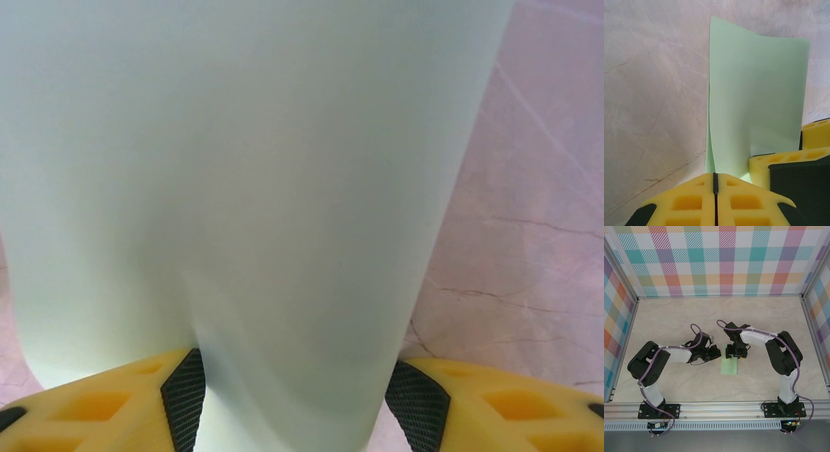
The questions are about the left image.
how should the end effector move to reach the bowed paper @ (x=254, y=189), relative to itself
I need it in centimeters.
0.9 cm left / 5.1 cm up / 0.8 cm back.
